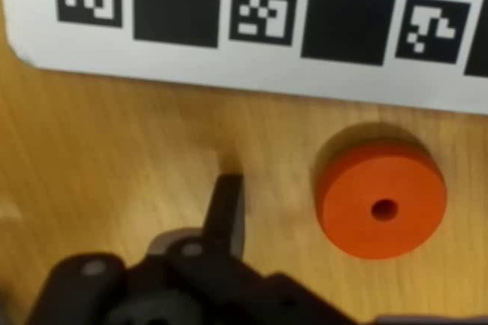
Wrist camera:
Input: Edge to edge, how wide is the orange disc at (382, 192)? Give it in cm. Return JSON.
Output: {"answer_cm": 3.7}
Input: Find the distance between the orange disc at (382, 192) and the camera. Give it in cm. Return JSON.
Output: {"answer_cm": 15.3}
